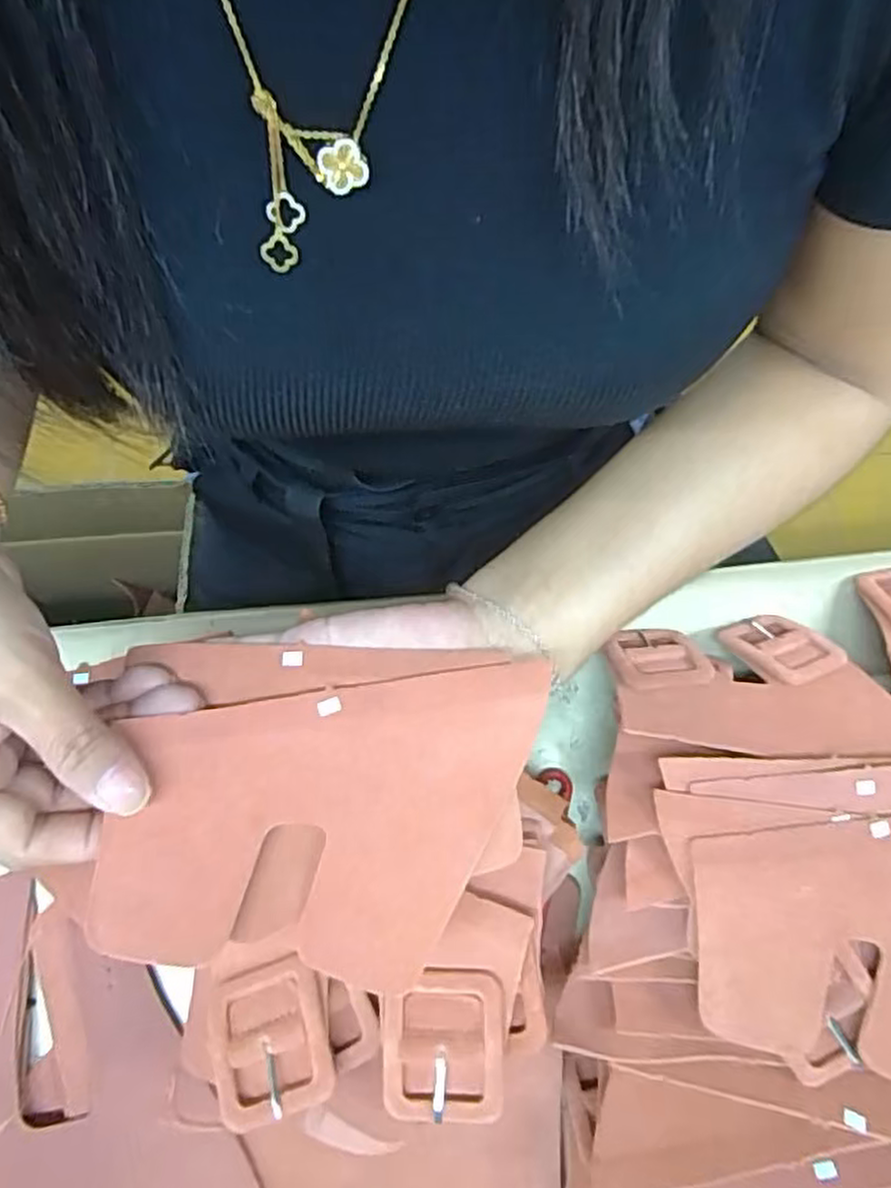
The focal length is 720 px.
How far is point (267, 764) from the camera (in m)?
0.239
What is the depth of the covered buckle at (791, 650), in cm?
37.8
